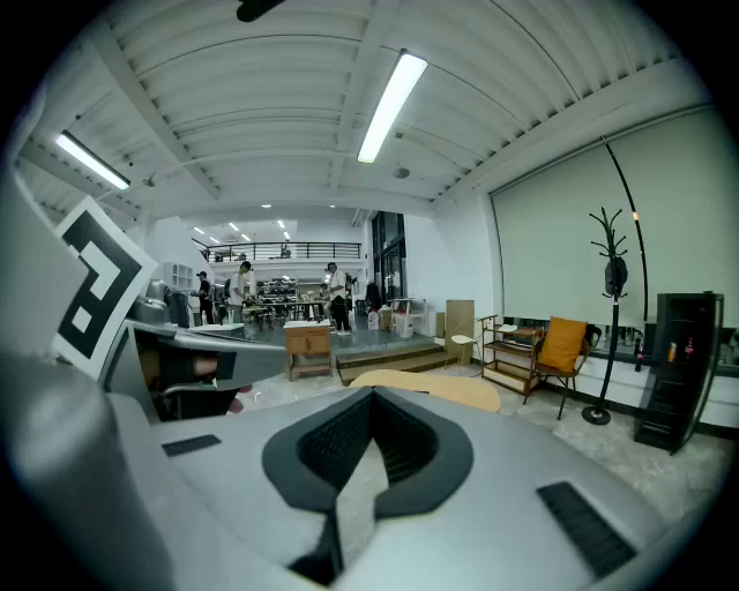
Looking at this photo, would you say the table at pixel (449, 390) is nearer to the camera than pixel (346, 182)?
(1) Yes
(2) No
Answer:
1
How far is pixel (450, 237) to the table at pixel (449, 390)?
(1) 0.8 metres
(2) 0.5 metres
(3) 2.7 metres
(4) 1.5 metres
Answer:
3
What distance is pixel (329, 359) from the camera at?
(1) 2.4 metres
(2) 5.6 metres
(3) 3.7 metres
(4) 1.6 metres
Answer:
1
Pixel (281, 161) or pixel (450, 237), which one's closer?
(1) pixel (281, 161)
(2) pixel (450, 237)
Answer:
1
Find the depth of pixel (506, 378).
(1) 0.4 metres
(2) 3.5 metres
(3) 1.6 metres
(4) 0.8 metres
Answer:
3
